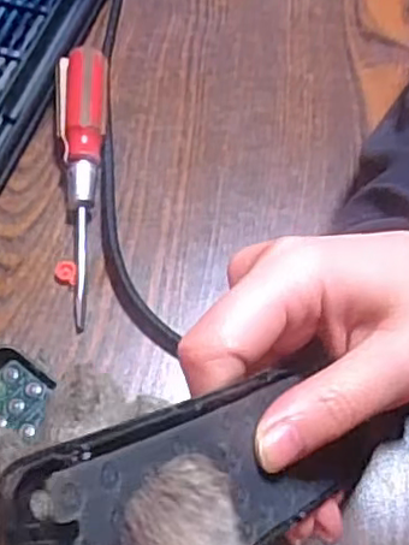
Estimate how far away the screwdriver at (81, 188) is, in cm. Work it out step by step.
Edges: (83, 45), (81, 331)
Actual span across the line of sight ≈ 13.1 cm
Span in pixels = √((83 − 81)² + (331 − 45)²) = 286 px
Focal length ≈ 740 px
Distance = focal length × actual span ÷ span in pixels = 740 × 13.1 ÷ 286 = 33.9 cm
